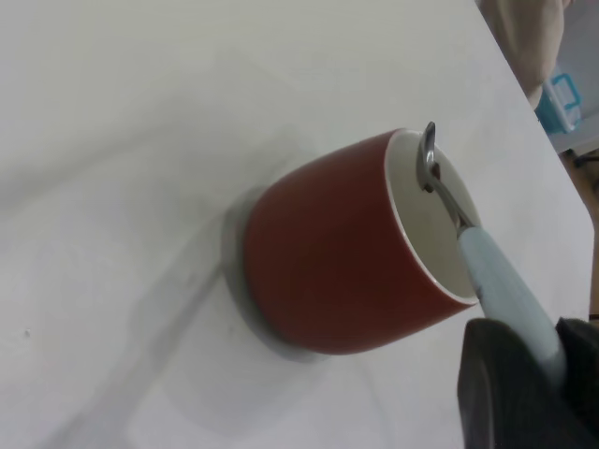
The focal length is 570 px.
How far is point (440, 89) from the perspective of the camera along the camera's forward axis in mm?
535

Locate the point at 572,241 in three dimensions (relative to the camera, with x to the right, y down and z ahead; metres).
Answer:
(0.318, 0.013, 0.691)

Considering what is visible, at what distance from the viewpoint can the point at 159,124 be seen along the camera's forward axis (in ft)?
0.864

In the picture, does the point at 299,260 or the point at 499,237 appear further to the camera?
the point at 499,237

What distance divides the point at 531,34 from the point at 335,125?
0.562 metres

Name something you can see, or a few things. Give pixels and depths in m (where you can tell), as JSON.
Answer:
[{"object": "red cup", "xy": [327, 263], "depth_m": 0.231}, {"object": "blue spoon", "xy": [501, 295]}]

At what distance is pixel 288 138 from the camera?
333 millimetres

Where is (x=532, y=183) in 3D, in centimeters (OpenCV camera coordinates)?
(25.2, -5.3, 64.5)

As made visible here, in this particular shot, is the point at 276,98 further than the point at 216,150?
Yes

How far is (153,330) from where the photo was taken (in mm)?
225

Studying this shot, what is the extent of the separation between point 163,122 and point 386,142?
4.12 inches

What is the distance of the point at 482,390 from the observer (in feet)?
0.359

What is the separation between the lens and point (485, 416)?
10.8 centimetres

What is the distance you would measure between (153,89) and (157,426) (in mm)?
150

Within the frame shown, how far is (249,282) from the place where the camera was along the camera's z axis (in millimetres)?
264

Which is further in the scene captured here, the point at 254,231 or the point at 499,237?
the point at 499,237

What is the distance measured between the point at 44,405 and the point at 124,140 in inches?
4.41

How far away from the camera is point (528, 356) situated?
10.8cm
